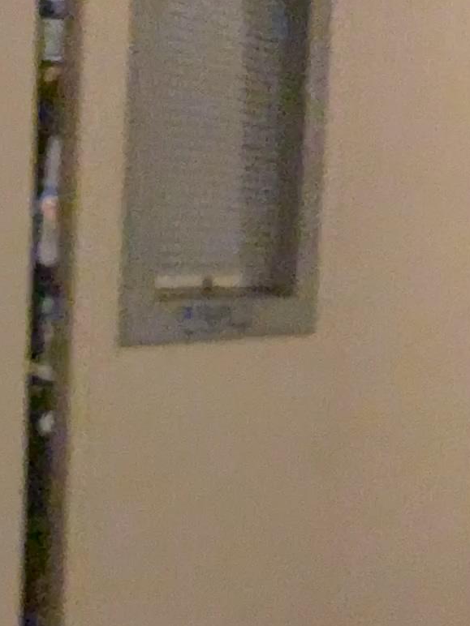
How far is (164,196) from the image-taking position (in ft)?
12.6

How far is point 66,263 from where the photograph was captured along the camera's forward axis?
11.1 ft

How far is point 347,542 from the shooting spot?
196 inches

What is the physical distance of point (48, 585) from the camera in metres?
3.42

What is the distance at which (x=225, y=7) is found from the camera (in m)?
4.08

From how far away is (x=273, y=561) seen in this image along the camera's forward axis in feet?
14.8

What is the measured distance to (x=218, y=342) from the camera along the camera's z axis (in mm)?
4094
